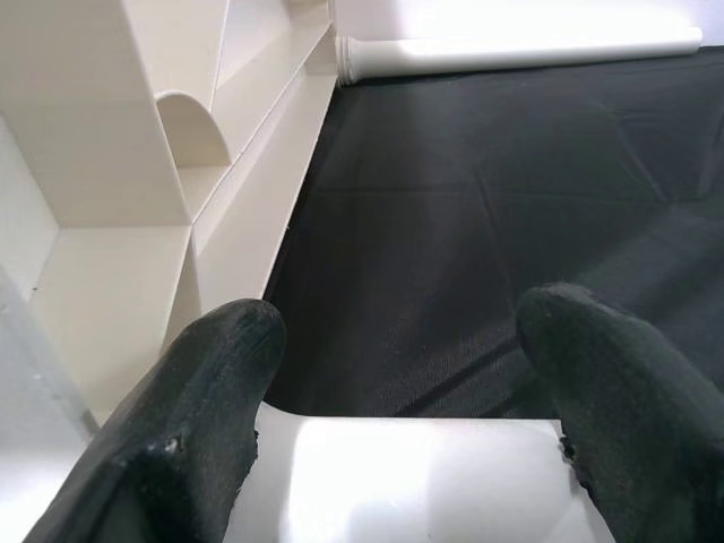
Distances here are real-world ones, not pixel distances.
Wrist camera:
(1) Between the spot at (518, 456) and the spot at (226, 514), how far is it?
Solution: 5.8 centimeters
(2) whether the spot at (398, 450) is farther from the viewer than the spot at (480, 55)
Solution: No
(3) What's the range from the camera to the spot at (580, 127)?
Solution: 35.0 centimeters
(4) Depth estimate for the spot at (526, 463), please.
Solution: 9.3 centimeters
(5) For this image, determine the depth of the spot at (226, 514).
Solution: 7.4 centimeters
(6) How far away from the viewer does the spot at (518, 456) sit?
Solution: 9.4 centimeters
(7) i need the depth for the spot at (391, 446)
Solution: 10.0 centimeters
